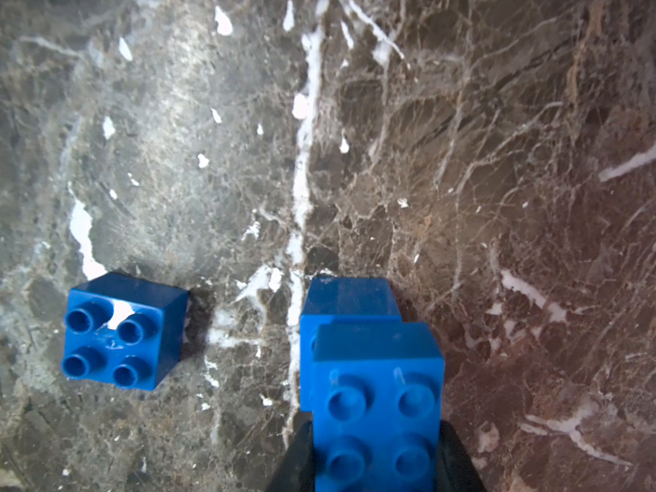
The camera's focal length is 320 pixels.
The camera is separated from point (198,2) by 119 mm.
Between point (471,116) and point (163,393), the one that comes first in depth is point (471,116).
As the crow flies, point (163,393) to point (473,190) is 156 mm.
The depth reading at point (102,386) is 152 mm.
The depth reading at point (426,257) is 132 mm.
